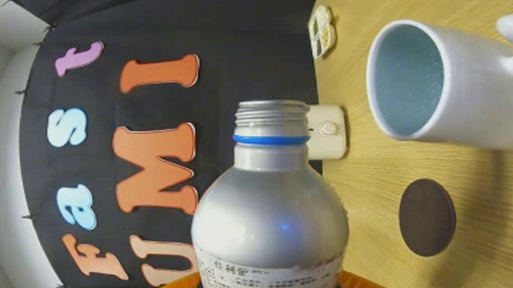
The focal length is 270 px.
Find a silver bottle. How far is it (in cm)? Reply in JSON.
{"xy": [268, 224], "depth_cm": 8.6}
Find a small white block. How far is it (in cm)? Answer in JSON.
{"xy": [328, 131], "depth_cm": 43.2}
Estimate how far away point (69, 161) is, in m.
0.81
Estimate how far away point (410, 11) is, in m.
0.17
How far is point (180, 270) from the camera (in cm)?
89.6
